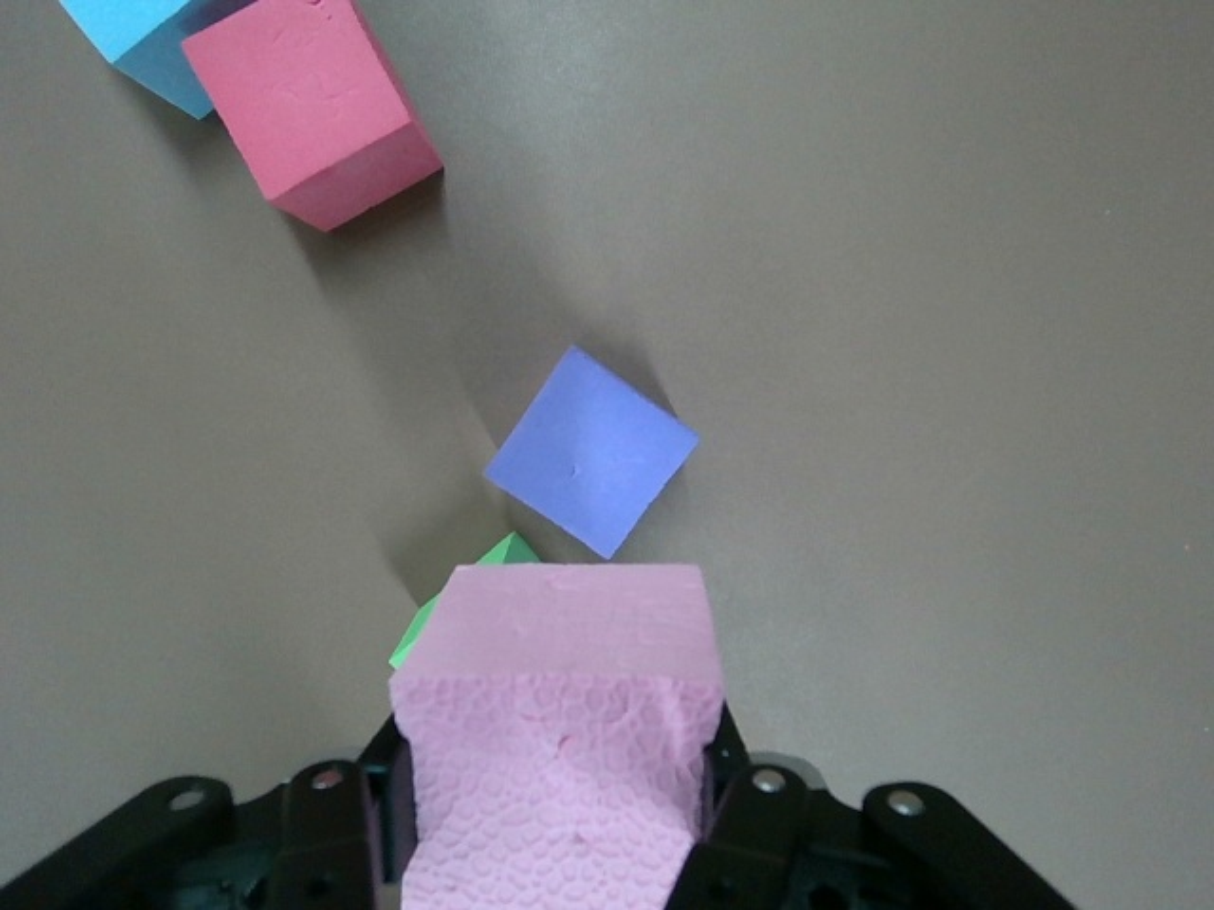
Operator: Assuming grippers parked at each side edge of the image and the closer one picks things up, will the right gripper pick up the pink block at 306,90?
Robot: no
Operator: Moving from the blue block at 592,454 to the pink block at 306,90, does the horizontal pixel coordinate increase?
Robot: no
